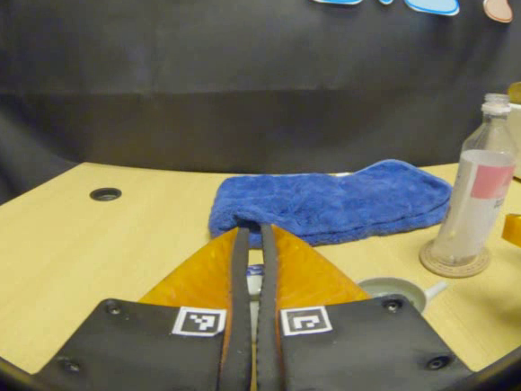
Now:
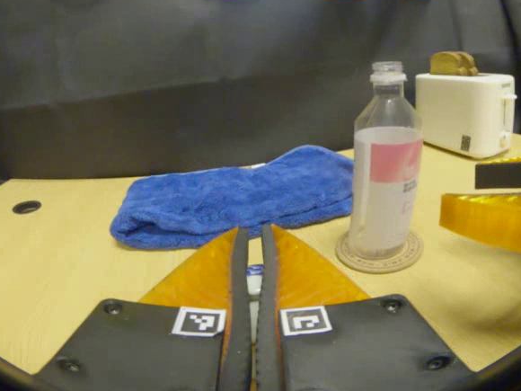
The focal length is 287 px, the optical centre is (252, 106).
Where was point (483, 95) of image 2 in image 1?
out of view
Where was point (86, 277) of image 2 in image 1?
hidden
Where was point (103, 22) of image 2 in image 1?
[208, 20]
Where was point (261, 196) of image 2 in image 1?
[355, 204]
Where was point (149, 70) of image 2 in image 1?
[251, 72]
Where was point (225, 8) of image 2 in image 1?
[326, 19]
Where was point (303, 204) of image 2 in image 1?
[393, 214]
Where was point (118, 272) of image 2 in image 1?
hidden
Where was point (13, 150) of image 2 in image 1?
[94, 135]
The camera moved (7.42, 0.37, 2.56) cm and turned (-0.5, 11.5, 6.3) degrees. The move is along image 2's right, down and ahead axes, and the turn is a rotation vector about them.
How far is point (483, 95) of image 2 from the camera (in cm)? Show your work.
Same point in image 1: out of view, so can't triangulate
Depth by eye: about 38.3 cm
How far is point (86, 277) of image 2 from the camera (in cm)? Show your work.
Same point in image 1: hidden, so can't triangulate
Depth by eye: about 21.9 cm
